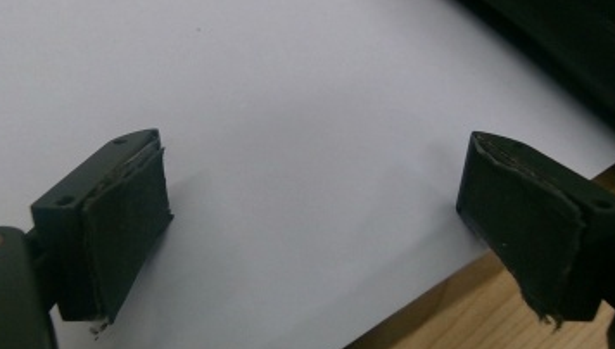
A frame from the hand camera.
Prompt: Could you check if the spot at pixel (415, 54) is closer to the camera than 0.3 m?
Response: yes

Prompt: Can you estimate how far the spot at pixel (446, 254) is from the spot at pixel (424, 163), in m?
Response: That's roughly 0.029 m.

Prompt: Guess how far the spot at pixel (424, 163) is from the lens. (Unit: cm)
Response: 11.0 cm or so.

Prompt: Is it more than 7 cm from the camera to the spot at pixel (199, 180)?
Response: yes

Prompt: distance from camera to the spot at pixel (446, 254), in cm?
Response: Approximately 9.2 cm.

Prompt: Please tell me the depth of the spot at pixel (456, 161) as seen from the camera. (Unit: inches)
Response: 4.3 in from the camera.

